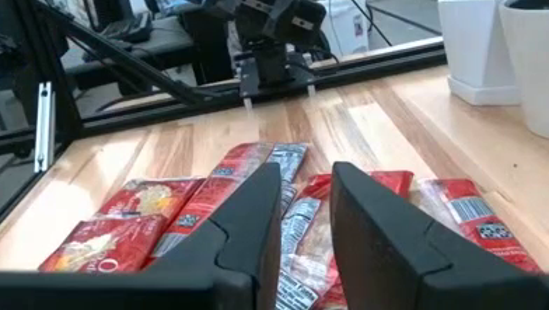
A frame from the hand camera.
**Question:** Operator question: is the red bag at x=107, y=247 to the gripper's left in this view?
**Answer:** Yes.

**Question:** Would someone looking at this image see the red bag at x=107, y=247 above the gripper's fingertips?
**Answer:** No.

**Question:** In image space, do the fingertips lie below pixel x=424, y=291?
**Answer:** No.

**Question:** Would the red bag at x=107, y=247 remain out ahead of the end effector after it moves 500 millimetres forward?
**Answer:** No.

